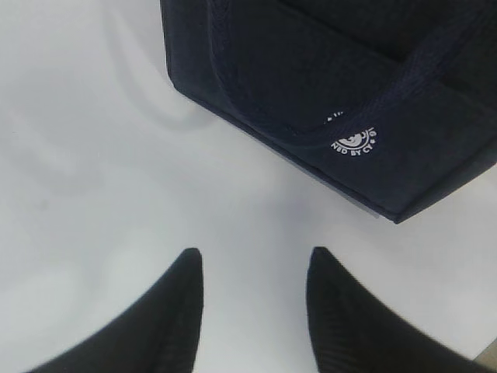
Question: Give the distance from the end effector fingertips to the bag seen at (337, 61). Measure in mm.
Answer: 138

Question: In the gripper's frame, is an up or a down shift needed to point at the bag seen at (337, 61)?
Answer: up

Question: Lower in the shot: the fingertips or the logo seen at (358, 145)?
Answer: the fingertips

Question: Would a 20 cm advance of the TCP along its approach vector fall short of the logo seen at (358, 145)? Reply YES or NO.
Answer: NO

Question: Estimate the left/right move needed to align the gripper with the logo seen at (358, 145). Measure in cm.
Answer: right by 6.6

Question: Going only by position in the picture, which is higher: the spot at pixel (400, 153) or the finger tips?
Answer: the spot at pixel (400, 153)

